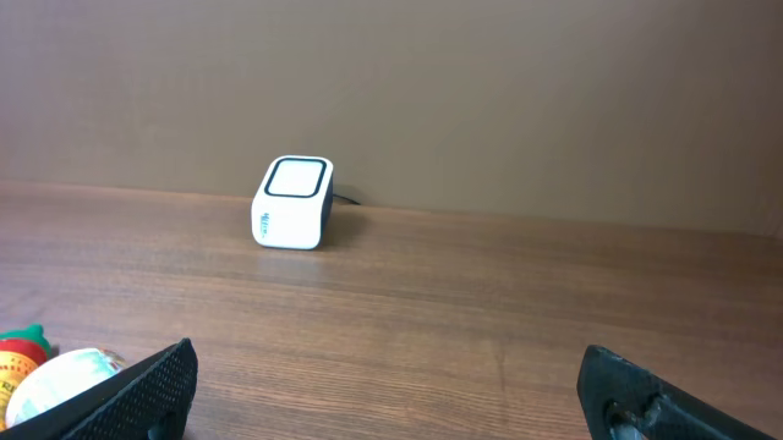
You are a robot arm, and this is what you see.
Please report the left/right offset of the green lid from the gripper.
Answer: Roughly 11.0 inches left.
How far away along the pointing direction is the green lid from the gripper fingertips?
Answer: Looks like 6.6 inches.
